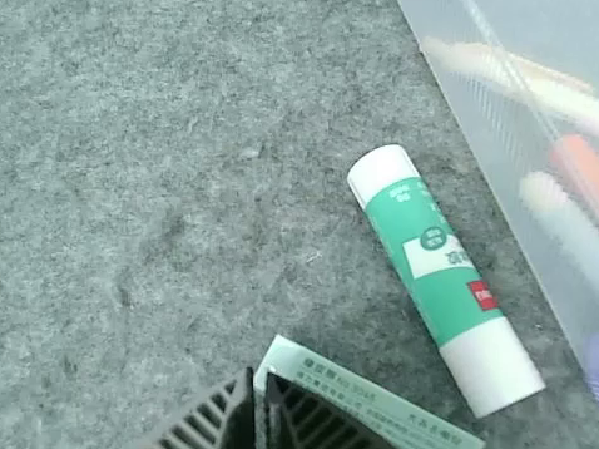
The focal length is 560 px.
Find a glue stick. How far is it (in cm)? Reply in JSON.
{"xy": [486, 360], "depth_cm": 14.4}
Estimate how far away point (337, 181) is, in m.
0.185
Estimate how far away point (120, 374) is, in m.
0.164
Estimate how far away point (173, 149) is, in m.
0.192
